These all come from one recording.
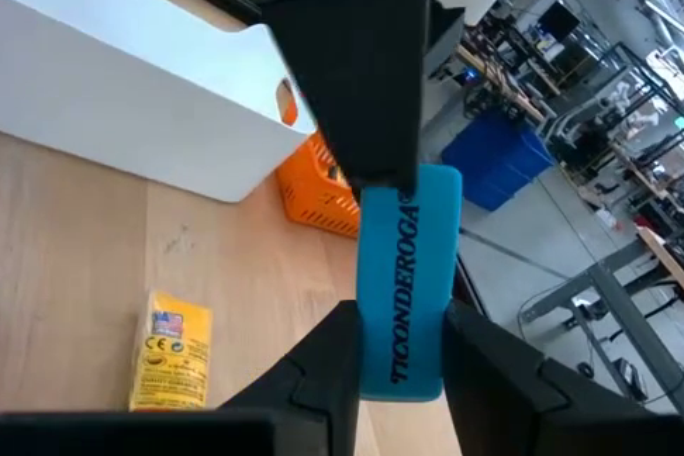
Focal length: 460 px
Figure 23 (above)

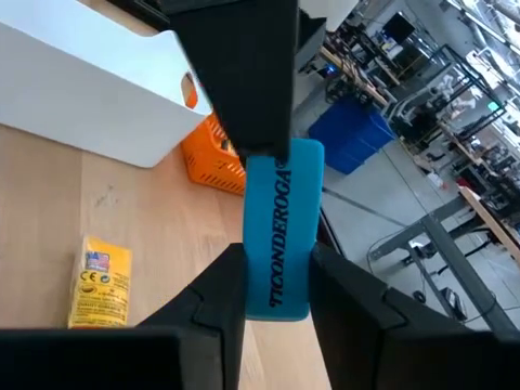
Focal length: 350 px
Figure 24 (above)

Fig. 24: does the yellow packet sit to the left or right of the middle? Left.
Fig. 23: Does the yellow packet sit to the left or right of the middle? Left.
